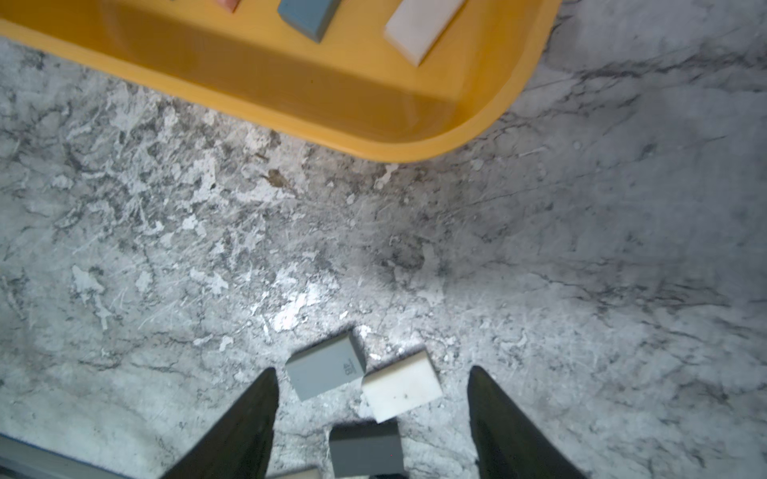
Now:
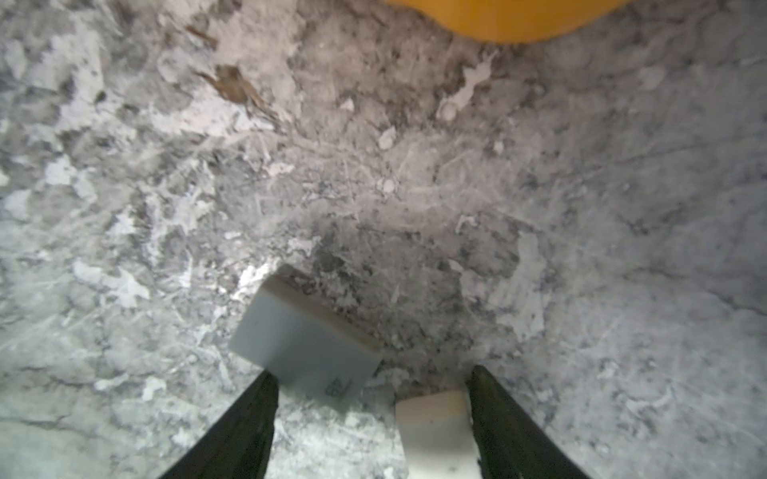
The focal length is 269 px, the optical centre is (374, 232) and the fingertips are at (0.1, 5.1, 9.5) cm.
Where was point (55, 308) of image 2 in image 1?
[178, 296]
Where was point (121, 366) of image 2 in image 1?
[209, 330]
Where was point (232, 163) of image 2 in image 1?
[274, 214]
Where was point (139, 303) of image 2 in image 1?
[222, 291]
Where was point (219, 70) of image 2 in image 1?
[270, 171]
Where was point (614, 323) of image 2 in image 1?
[484, 293]
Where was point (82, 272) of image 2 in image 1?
[194, 275]
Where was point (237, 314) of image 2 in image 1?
[274, 295]
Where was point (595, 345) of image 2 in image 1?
[475, 307]
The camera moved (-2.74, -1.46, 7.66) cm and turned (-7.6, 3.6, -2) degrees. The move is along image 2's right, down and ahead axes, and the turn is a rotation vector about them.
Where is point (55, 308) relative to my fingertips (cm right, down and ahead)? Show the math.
Match in image 1: (178, 296)
Lens distortion: small
Without the rotation = (178, 296) rotated by (7.6, -3.6, 2) degrees = (154, 254)
Parallax in x = 154 - 55 = 99 px
Pixels from centre = 154 - 374 = -220 px
Depth = (focal length * move right - pixels from centre * move ahead) / parallax = (269 * (-2.74) - (-220) * 7.66) / 99 = (-737.06 - (-1685.2)) / 99 = 948.14 / 99 = 9.6 cm
Right of the camera = (x - centre x) * depth / focal length = (55 - 374) * 9.6 / 269 = -11.4 cm
Down from the camera = (y - centre y) * depth / focal length = (308 - 232) * 9.6 / 269 = 2.7 cm
Offset = (right, down, depth) - fingertips = (-11.4, 2.7, 9.6) - (0.1, 5.1, 9.5) = (-11.5, -2.4, 0.1) cm
Is that point where the fingertips would close? no
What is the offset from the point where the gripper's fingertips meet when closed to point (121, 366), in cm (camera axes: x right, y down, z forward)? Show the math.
Match in image 1: (209, 330)
Lens distortion: small
Without the rotation = (209, 330) rotated by (7.6, -3.6, 2) degrees = (189, 288)
Parallax in y = 288 - 366 = -78 px
Pixels from centre = 288 - 232 = 56 px
Depth = (focal length * move down - pixels from centre * move ahead) / parallax = (269 * (-1.46) - 56 * 7.66) / (-78) = (-392.74 - 428.96) / (-78) = -821.7 / (-78) = 10.5 cm
Right of the camera ≈ -9.9 cm
Down from the camera ≈ 4.9 cm
Offset = (right, down, depth) - fingertips = (-9.9, 4.9, 10.5) - (0.1, 5.1, 9.5) = (-10.0, -0.2, 1.0) cm
Is that point where the fingertips would close? no
